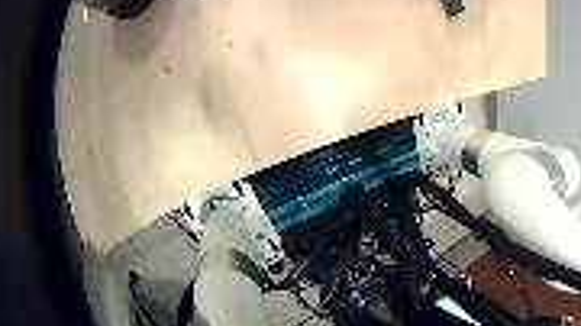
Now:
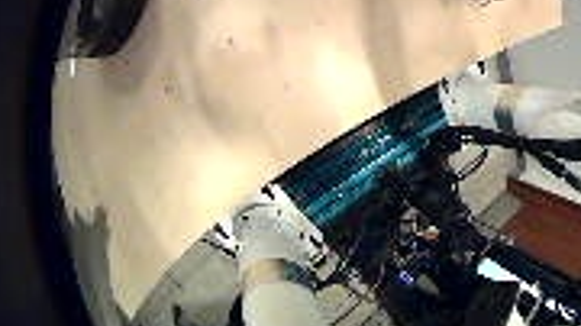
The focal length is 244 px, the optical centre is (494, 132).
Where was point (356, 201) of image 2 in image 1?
[318, 215]
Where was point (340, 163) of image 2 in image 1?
[309, 174]
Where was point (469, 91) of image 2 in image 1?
[443, 129]
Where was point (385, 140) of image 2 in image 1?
[356, 162]
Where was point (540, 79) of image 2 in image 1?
[516, 126]
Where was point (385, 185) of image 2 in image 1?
[349, 205]
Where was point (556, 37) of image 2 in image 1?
[538, 87]
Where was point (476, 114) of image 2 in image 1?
[446, 150]
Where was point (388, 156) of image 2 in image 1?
[357, 177]
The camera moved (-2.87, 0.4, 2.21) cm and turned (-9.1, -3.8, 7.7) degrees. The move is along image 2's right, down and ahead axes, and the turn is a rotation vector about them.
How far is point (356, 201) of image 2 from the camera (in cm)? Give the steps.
Same point in image 1: (318, 215)
Lens distortion: too large to triangulate
Depth by eye ≈ 40.0 cm
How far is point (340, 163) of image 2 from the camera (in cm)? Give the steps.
Same point in image 1: (309, 174)
Lens distortion: too large to triangulate
Depth by eye ≈ 36.3 cm
